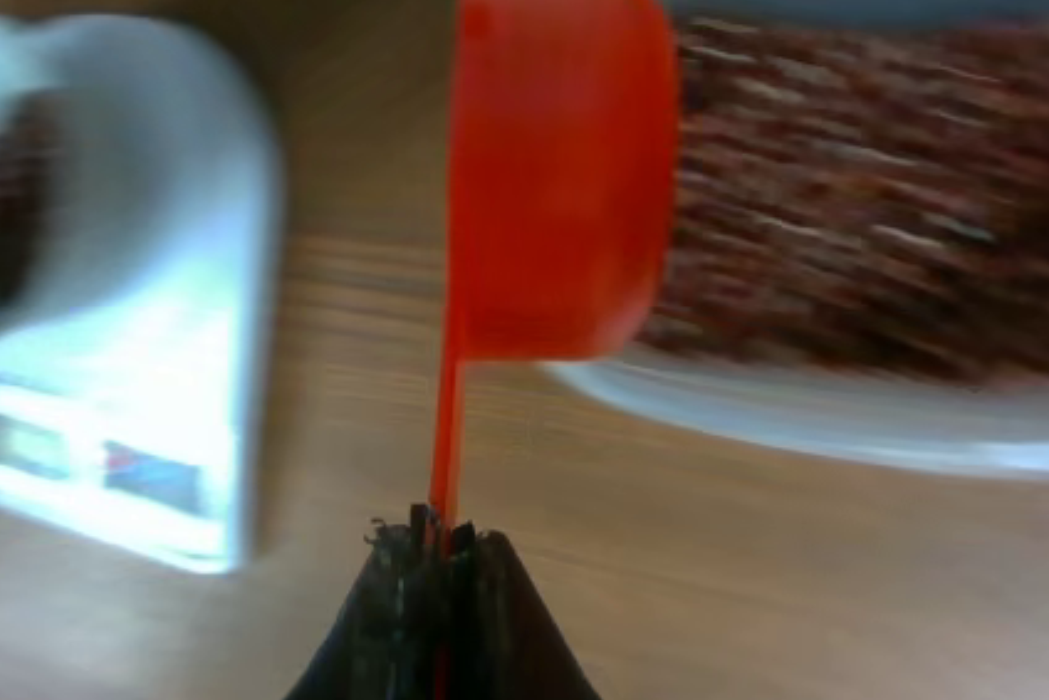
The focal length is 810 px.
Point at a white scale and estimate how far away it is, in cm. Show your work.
Location: (110, 367)
Edges: (30, 515), (76, 17)
Size in pixels = sqrt((76 - 30)^2 + (515 - 17)^2) = 500 px
True size ≈ 22.4 cm
Distance from the camera = focal length * true size / size in pixels = 810 * 22.4 / 500 = 36.3 cm
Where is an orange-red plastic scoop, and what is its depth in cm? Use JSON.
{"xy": [567, 82], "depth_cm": 9.8}
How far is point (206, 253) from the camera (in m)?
0.303
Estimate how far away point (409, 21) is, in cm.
30.8
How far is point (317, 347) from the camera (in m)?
0.321
